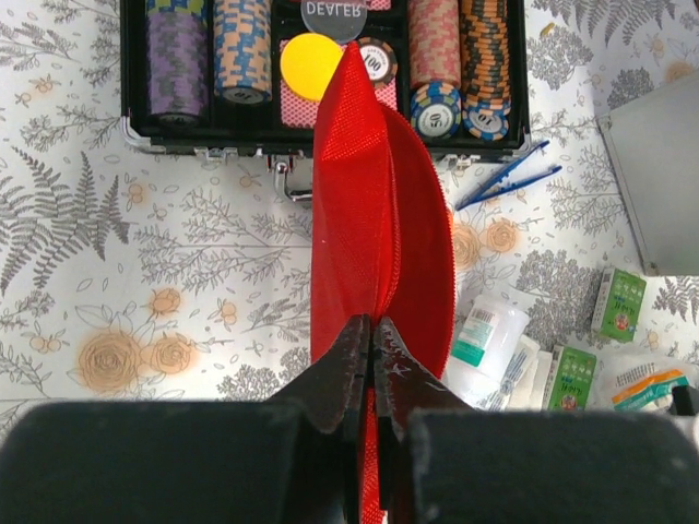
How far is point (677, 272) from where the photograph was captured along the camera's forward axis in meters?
0.389

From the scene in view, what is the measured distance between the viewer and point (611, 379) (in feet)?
1.354

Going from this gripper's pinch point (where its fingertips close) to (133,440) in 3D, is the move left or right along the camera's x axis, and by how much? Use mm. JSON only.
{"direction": "left", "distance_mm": 22}

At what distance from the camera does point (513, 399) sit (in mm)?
388

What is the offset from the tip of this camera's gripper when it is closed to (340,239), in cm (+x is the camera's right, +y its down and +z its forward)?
(-1.0, -2.8, 0.6)

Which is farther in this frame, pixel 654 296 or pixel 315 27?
pixel 654 296

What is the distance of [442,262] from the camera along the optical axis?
0.595ft

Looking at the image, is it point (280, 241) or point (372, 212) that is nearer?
point (372, 212)

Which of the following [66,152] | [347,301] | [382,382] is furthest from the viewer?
[66,152]

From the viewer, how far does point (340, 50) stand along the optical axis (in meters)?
0.354

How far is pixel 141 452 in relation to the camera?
3.3 cm

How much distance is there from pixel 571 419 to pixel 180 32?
35.0cm

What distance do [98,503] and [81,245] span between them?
35.8 centimetres

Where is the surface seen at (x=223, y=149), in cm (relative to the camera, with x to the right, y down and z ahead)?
(-8.6, -7.7, 32.6)

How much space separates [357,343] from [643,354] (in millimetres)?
417

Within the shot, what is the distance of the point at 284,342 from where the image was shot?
1.197 ft

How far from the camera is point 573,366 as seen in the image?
389mm

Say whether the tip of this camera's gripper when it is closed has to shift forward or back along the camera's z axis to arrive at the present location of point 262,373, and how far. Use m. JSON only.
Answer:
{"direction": "forward", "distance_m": 0.212}

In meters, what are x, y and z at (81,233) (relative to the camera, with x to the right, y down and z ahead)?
(-0.190, -0.021, 0.343)

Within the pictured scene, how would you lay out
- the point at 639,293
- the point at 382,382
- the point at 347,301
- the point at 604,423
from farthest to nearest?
the point at 639,293 → the point at 347,301 → the point at 382,382 → the point at 604,423

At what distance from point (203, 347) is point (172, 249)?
0.250ft

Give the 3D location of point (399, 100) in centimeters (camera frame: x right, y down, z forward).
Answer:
(4.0, -12.8, 37.1)

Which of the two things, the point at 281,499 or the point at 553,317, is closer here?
the point at 281,499

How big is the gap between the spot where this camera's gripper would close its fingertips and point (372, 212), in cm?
3.6

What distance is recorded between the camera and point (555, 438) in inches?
1.25

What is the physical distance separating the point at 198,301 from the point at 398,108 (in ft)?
0.707

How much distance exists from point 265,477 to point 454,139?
0.349 meters
